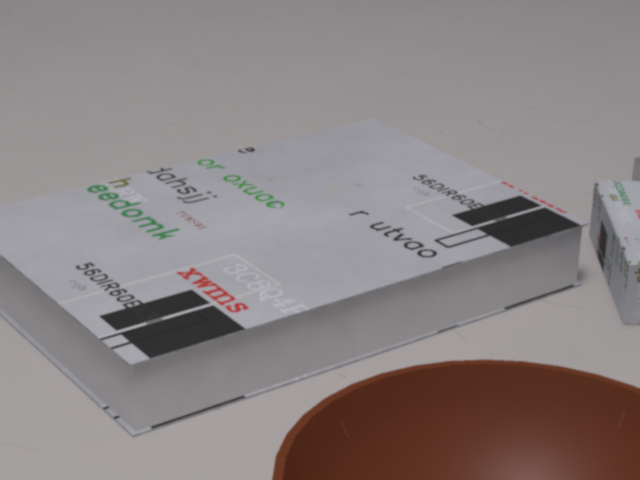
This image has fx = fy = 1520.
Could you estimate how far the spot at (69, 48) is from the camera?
0.917 m.
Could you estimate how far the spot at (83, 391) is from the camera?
0.551 m.
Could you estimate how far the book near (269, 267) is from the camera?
0.583 m.
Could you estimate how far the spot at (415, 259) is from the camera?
0.592 m.
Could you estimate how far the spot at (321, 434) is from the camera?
0.469 m.
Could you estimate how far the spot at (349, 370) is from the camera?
0.570 m.
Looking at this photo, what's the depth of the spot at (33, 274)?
0.573 m.
